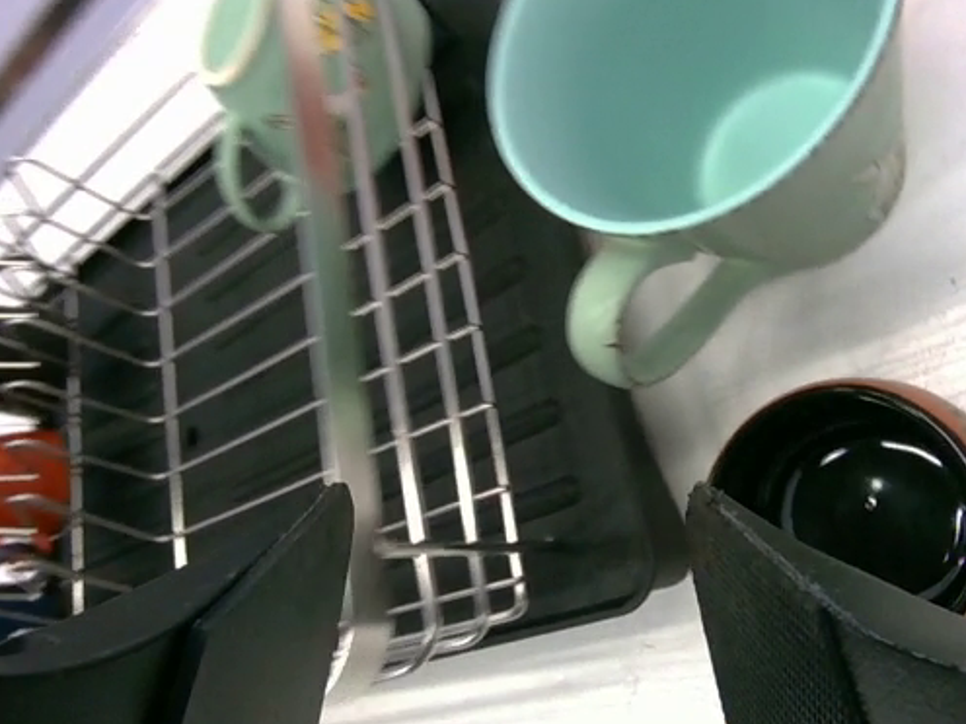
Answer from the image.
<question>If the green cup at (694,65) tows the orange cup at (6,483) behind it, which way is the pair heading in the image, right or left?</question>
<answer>Right.</answer>
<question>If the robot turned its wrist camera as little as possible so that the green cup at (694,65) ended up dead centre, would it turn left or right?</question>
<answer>Right.</answer>
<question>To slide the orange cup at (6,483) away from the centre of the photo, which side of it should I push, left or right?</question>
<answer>Right.</answer>
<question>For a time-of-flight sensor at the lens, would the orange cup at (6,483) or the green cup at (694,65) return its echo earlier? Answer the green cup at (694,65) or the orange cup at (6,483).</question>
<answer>The green cup.</answer>
